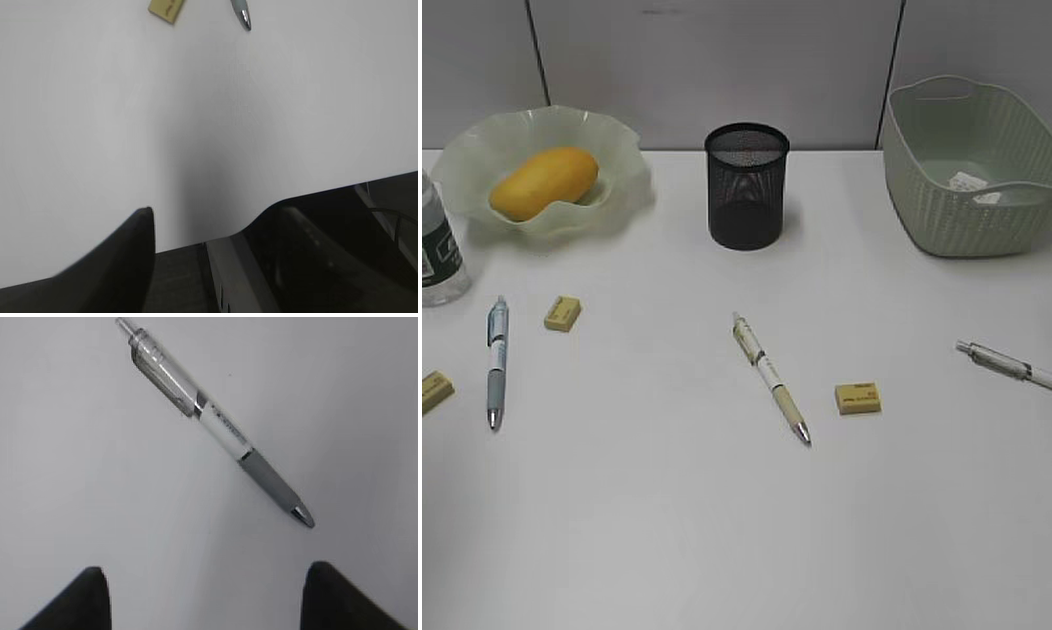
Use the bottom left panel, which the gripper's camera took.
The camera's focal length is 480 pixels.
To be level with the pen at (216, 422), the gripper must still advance 14.1 cm.
